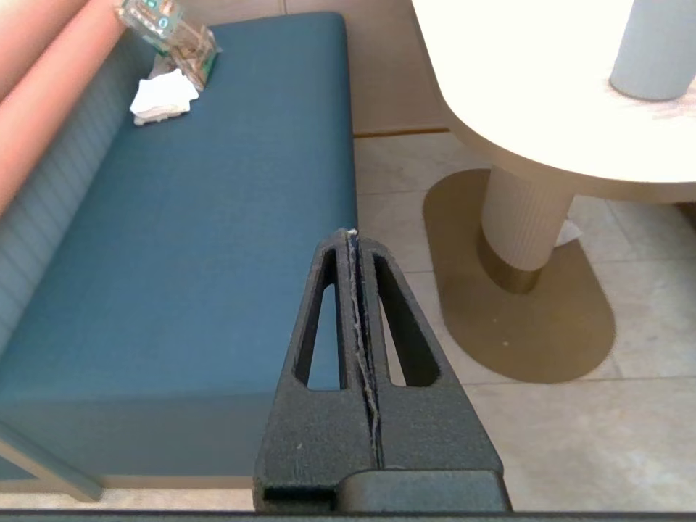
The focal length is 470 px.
what is distance of the cup at x=663, y=46 to the camera
396 mm
Is the spot at pixel x=214, y=386 in front of the spot at pixel x=93, y=438, as seen from the camera?
yes
how far away is the spot at pixel x=514, y=57 from the camera in this shot
494 mm
Relative to the camera, is the spot at pixel x=648, y=246 farther off than the spot at pixel x=184, y=46?
yes
The spot at pixel x=552, y=446 vs the spot at pixel x=243, y=43: is the first one nearer the camera?
yes
